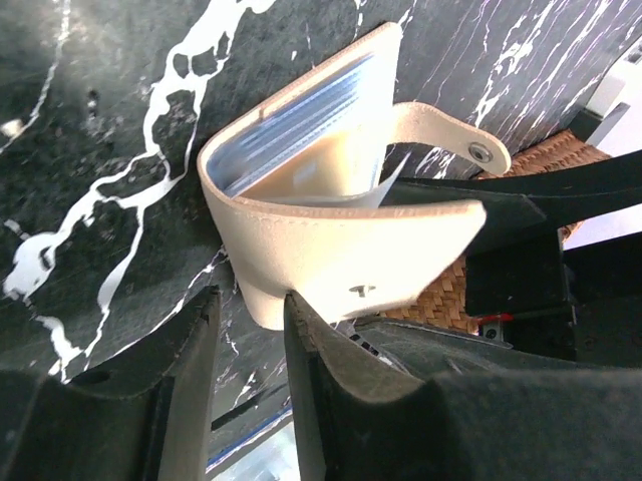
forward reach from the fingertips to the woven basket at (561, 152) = 261 mm
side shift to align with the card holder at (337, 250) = 26 mm right
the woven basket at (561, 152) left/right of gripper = right
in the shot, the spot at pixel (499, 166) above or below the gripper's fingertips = above
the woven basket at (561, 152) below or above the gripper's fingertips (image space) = above
